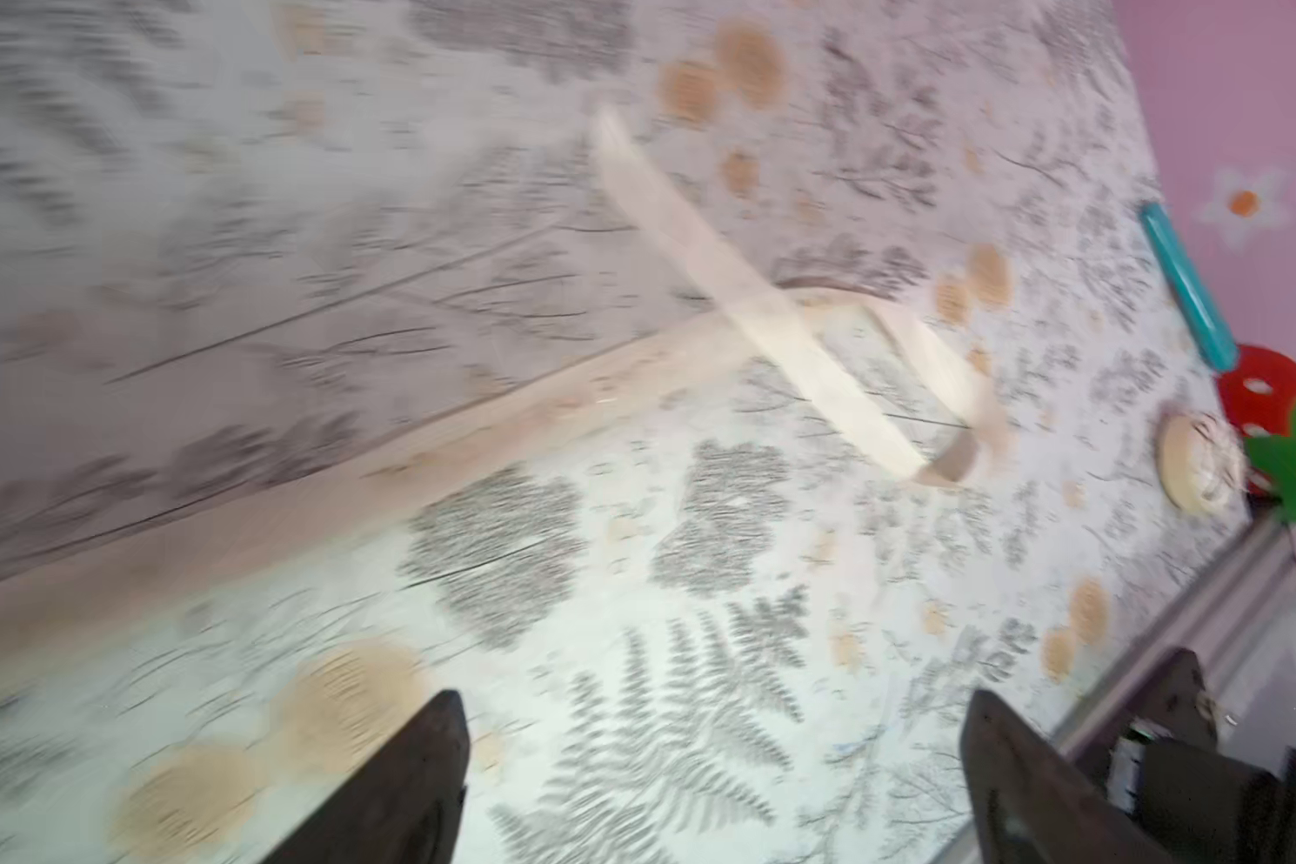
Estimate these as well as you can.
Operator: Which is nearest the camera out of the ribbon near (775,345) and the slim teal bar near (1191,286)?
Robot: The ribbon sits closer.
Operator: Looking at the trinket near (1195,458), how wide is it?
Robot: The trinket near (1195,458): about 0.064 m.
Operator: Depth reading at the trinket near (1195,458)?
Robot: It's about 0.394 m away.
